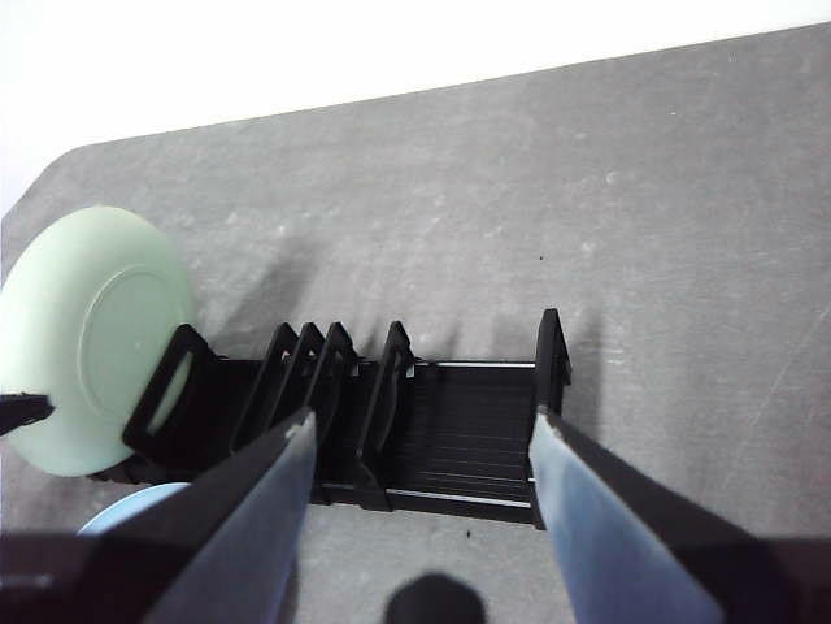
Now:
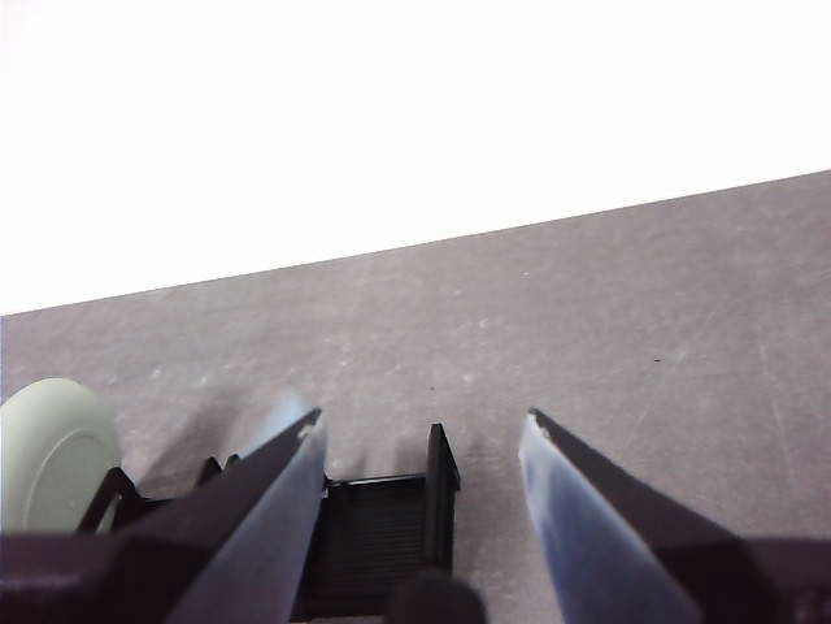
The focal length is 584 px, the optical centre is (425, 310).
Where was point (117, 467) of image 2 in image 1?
[187, 323]
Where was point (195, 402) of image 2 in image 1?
[272, 253]
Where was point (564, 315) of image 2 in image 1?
[722, 171]
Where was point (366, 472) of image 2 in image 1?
[459, 352]
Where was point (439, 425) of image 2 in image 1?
[553, 311]
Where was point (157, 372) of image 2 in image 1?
[233, 217]
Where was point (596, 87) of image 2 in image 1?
out of view
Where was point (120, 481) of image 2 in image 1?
[191, 338]
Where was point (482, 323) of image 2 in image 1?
[609, 177]
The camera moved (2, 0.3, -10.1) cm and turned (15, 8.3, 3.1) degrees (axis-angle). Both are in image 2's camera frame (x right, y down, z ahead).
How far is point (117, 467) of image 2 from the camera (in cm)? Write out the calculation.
Same point in image 1: (187, 323)
Lens distortion: small
With the camera's turn undone = (187, 323) rotated by (-15, -8.3, -3.1) degrees = (72, 505)
Shift in x = 72 - 117 = -45 px
Pixels from centre = 72 - 425 = -353 px
Depth = (focal length × move right - pixels from centre × move ahead) / shift = (584 × 2 - (-353) × (-10.1)) / (-45) = (1168 - 3565.3) / (-45) = -2397.3 / (-45) = 53.3 cm
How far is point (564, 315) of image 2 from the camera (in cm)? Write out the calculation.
Same point in image 1: (722, 171)
Lens distortion: small
With the camera's turn undone = (722, 171) rotated by (-15, -8.3, -3.1) degrees = (612, 318)
Shift in x = 612 - 564 = 48 px
Pixels from centre = 612 - 425 = 187 px
Depth = (focal length × move right - pixels from centre × move ahead) / shift = (584 × 2 - 187 × (-10.1)) / 48 = (1168 - (-1888.7)) / 48 = 3056.7 / 48 = 63.7 cm
